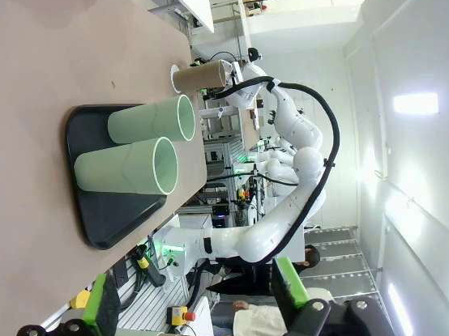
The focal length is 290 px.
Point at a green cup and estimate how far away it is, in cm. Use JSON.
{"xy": [168, 118], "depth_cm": 51.8}
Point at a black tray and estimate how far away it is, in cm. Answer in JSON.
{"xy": [111, 215], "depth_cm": 56.7}
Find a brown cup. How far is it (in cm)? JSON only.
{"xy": [208, 75], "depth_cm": 92.1}
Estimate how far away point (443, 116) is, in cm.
220.3
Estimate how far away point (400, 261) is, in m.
3.087
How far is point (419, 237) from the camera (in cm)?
264.9
